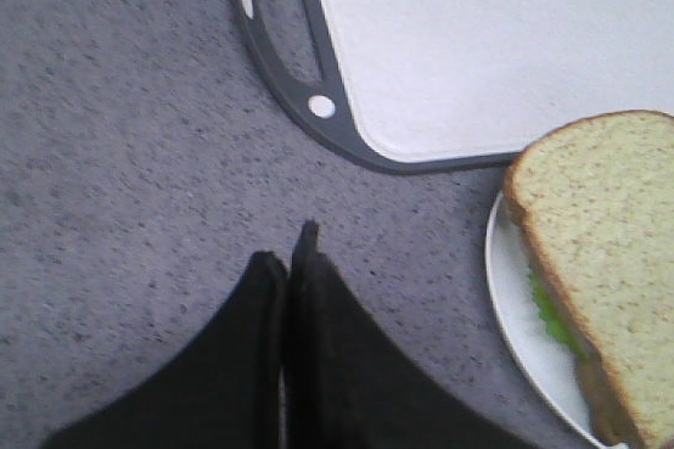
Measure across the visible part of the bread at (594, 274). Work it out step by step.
Actual size ≈ 15.0 cm
Edges: (594, 117), (594, 432)
Size in pixels = 432 − 117 = 315 px
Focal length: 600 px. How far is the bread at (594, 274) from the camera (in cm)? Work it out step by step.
Distance from the camera = focal length × actual size / size in pixels = 600 × 15.0 / 315 = 28.6 cm
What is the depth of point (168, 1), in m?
0.40
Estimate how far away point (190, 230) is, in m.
0.32
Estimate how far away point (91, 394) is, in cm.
27.0
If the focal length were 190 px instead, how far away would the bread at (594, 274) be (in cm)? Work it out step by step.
Distance from the camera = focal length × actual size / size in pixels = 190 × 15.0 / 315 = 9.0 cm
